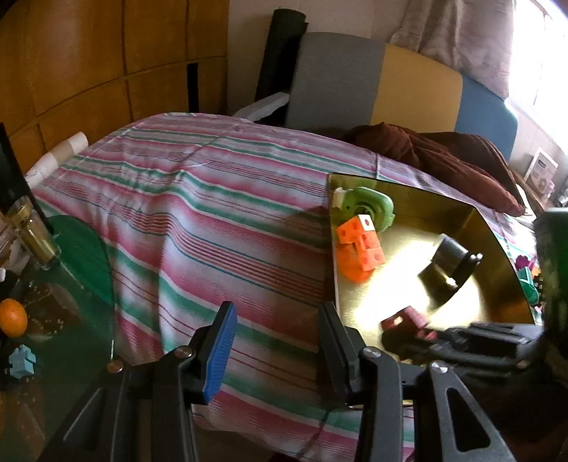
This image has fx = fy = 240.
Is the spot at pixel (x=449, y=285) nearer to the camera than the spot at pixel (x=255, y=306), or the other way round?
The spot at pixel (x=255, y=306)
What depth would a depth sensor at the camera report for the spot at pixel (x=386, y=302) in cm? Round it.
About 23 centimeters
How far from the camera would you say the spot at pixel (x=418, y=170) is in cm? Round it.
About 48 centimeters
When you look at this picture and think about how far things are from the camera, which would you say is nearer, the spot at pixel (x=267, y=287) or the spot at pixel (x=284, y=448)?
The spot at pixel (x=284, y=448)
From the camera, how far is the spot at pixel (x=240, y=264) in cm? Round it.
About 25 centimeters
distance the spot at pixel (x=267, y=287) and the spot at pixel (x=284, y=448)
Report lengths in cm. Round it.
About 16 centimeters
